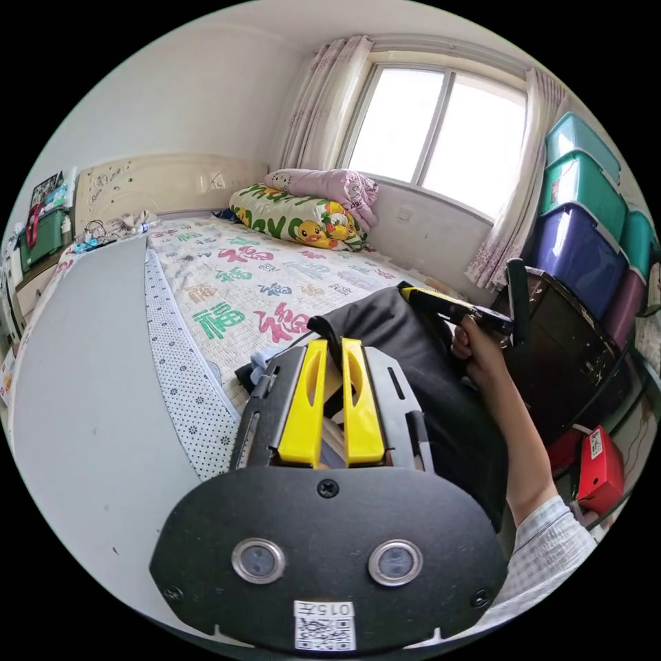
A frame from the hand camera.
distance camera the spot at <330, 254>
approximately 141 cm
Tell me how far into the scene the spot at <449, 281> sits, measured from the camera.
approximately 166 cm
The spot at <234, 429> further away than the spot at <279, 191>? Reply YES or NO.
NO
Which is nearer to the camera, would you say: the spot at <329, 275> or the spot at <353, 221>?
the spot at <329, 275>
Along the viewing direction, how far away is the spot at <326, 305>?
approximately 71 cm
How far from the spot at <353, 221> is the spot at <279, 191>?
approximately 85 cm
